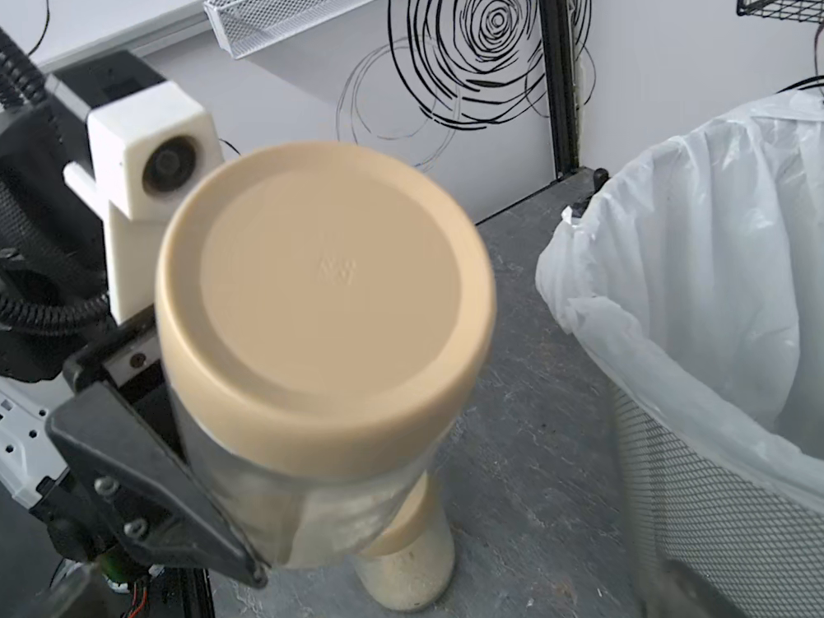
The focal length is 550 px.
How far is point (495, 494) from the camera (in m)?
0.513
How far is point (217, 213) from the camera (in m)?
0.128
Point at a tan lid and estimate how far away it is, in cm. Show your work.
Pixel: (323, 272)
Opposite edges: (156, 311), (494, 311)
Size in pixels = 494 - 156 = 338 px
True size ≈ 7.4 cm
Depth = focal length · true size / size in pixels = 550 · 7.4 / 338 = 12.0 cm
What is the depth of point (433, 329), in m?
0.123
